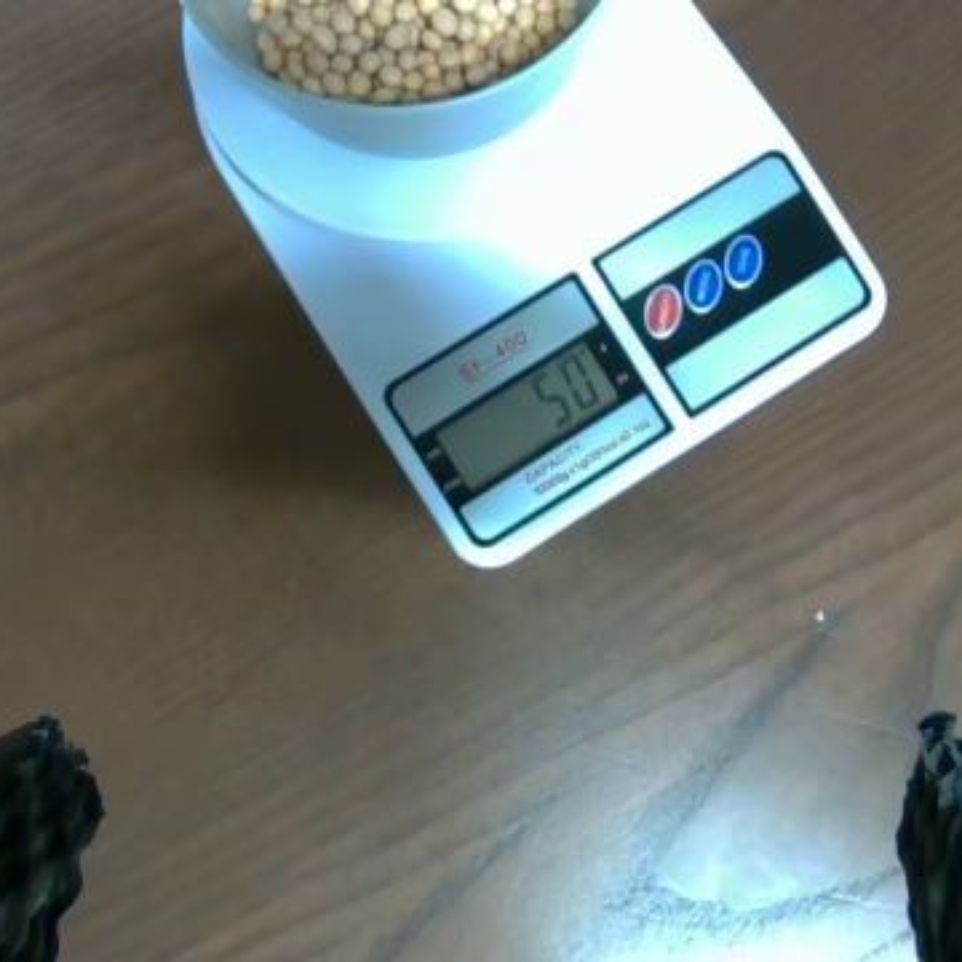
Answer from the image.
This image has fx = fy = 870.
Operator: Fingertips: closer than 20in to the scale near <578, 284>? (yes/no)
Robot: Yes
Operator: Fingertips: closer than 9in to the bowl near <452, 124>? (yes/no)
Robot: Yes
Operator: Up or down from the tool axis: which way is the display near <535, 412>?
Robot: Down
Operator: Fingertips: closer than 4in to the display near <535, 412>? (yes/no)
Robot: No
